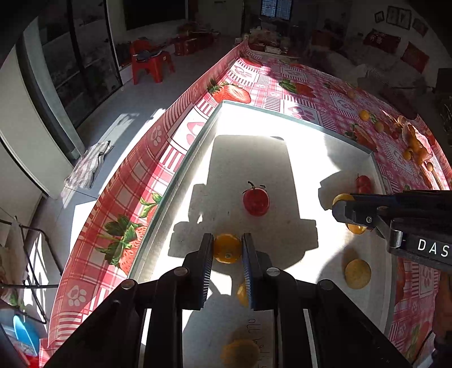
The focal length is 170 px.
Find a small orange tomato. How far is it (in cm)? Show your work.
Position in the image: (226, 248)
Edge pixels: (226, 264), (228, 233)
Size in pixels = √((228 - 226)² + (264 - 233)²) = 31 px
Actual size ≈ 2.2 cm
Depth = focal length · actual size / size in pixels = 170 · 2.2 / 31 = 12.1 cm
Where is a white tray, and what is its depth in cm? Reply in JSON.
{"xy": [282, 121], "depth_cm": 18.1}
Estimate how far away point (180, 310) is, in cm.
6.0
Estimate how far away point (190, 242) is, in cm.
13.0
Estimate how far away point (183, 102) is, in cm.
17.1
